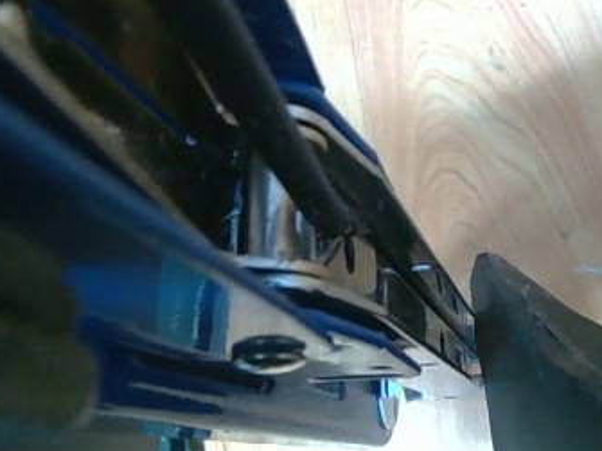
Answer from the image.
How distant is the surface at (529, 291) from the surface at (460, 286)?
0.083 metres
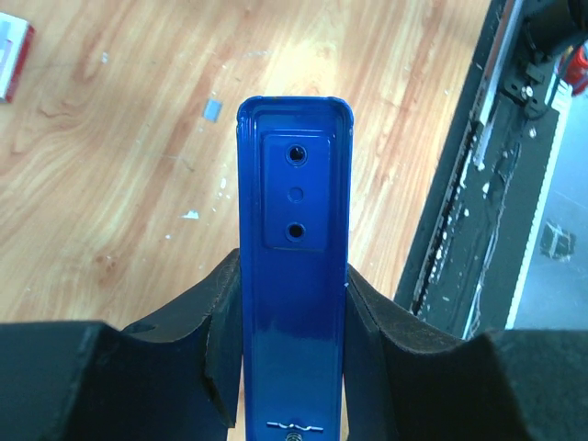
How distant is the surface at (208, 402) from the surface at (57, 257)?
0.284 metres
